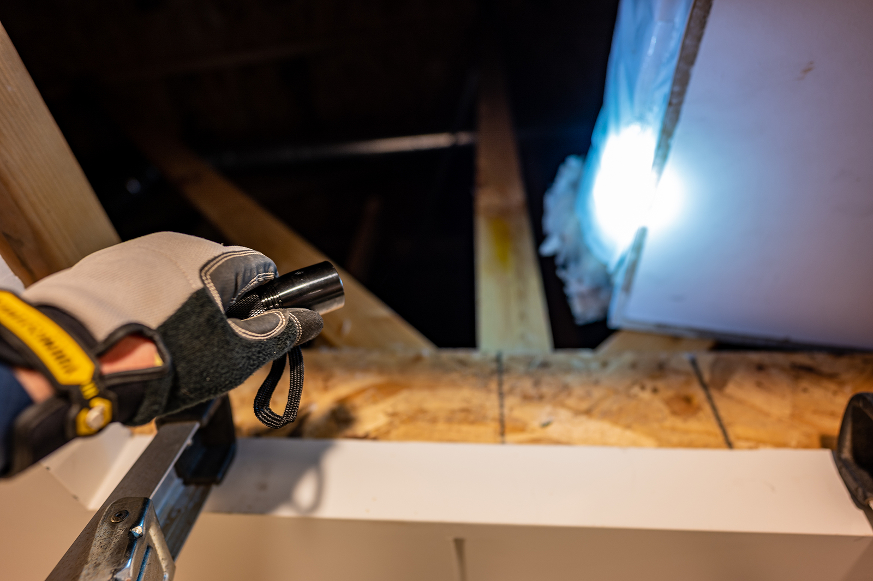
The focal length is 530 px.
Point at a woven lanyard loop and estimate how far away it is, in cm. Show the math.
Position in the image: (270, 388)
Opposite edges: (268, 426), (297, 347)
Size in the image = sqrt((297 - 268)^2 + (426 - 347)^2) = 84 px
Actual size: about 6.0 cm
Depth = focal length * actual size / size in the image = 530 * 6.0 / 84 = 37.9 cm
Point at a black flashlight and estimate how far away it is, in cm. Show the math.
Position in the image: (294, 292)
Opposite edges: (227, 310), (341, 282)
Size in the image = sqrt((341 - 227)^2 + (310 - 282)^2) = 117 px
Actual size: about 8.6 cm
Depth = focal length * actual size / size in the image = 530 * 8.6 / 117 = 39.0 cm
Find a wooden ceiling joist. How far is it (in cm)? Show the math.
Position in the image: (504, 232)
Opposite edges: (488, 49), (514, 350)
Size in the image = sqrt((514 - 488)^2 + (350 - 49)^2) = 302 px
Actual size: about 46.4 cm
Depth = focal length * actual size / size in the image = 530 * 46.4 / 302 = 81.4 cm
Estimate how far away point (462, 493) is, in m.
0.488
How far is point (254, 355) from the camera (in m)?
0.348
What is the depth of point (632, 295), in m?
0.648
